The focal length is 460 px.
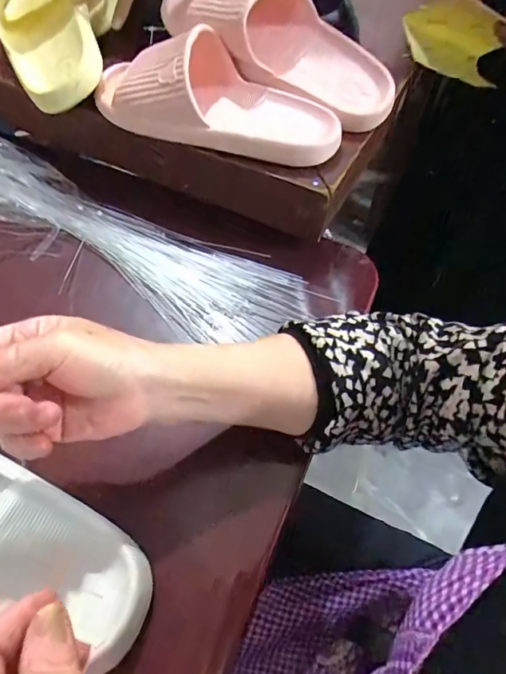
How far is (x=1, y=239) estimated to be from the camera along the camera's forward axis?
1.545 ft

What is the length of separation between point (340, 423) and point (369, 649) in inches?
9.91

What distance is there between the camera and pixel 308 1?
456 millimetres

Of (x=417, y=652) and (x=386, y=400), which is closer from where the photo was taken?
(x=417, y=652)

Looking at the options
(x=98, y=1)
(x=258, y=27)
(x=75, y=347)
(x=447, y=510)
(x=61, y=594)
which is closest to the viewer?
(x=75, y=347)

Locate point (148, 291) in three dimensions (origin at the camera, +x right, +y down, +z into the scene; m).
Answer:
(-0.101, -0.044, 0.443)

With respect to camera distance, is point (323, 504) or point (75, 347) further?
point (323, 504)

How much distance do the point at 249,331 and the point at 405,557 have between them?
332 millimetres

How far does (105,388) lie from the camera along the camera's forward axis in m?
0.267

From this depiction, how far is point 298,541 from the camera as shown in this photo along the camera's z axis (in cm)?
54.0

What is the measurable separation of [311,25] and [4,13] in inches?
13.56

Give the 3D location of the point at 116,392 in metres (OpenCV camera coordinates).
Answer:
(-0.081, 0.033, 0.271)

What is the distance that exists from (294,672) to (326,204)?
1.507 ft

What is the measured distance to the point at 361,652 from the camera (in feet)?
1.402

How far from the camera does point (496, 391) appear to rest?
289mm

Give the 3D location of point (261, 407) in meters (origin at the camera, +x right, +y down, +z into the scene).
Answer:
(0.005, 0.048, 0.316)

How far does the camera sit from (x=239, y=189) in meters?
0.453

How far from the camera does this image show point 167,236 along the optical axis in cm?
48.3

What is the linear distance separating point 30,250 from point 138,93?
0.190 metres

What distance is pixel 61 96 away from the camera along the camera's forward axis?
1.431 ft

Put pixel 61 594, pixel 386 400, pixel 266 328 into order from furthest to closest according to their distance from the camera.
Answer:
pixel 266 328
pixel 386 400
pixel 61 594

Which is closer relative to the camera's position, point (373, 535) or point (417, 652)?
point (417, 652)
